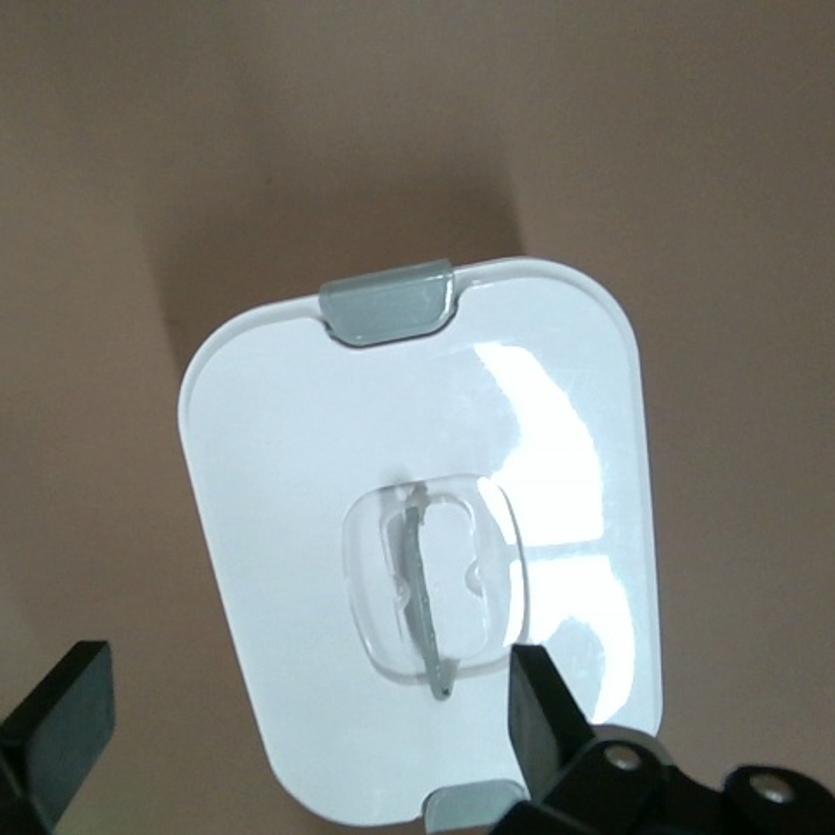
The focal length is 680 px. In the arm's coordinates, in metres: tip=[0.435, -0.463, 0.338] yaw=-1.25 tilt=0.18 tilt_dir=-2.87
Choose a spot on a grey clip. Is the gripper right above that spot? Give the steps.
Grey clip: pixel (404, 303)
Going straight down, the gripper lands at: (336, 449)
Offset right in the image ≈ 0.034 m
Offset up in the image ≈ 0.074 m
Image right, in the arm's axes = (cos(yaw), sin(yaw)) = (cos(-1.25), sin(-1.25)) = (0.315, -0.949)
Image up, in the arm's axes = (-sin(yaw), cos(yaw)) = (0.949, 0.315)
Move = offset right × image right + offset up × image up = 0.034 × (0.315, -0.949) + 0.074 × (0.949, 0.315) = (0.081, -0.009) m
Target = tip + move = (0.435, -0.463) + (0.081, -0.009) = (0.516, -0.472) m
Length of the move = √(0.081² + (-0.009)²) = 0.081 m
Lined up (within 0.02 m)? 0.081 ≥ 0.02, so no
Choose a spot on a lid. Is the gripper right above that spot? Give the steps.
Lid: pixel (423, 482)
Going straight down, the gripper lands at: (336, 449)
Offset right in the image ≈ 0.046 m
Offset up in the image ≈ -0.018 m
Image right, in the arm's axes = (cos(yaw), sin(yaw)) = (cos(-1.25), sin(-1.25)) = (0.315, -0.949)
Image up, in the arm's axes = (-sin(yaw), cos(yaw)) = (0.949, 0.315)
Move = offset right × image right + offset up × image up = 0.046 × (0.315, -0.949) + (-0.018) × (0.949, 0.315) = (-0.003, -0.049) m
Target = tip + move = (0.435, -0.463) + (-0.003, -0.049) = (0.432, -0.512) m
Length of the move = √((-0.003)² + (-0.049)²) = 0.049 m
Lined up (within 0.02 m)? 0.049 ≥ 0.02, so no
